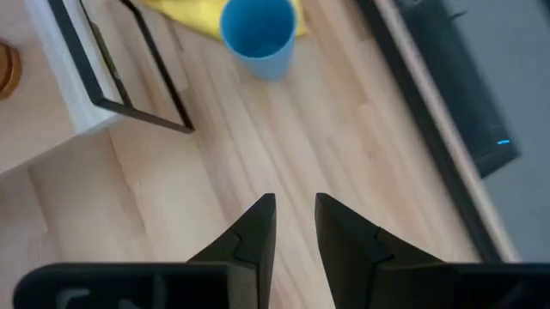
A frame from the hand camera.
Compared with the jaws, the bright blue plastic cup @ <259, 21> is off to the left.
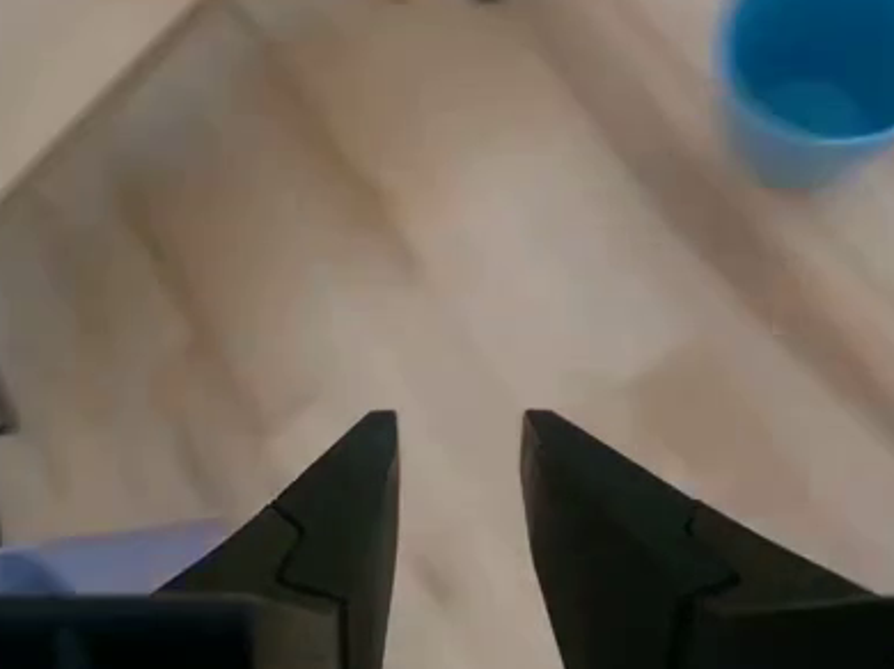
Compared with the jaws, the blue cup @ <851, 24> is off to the right.
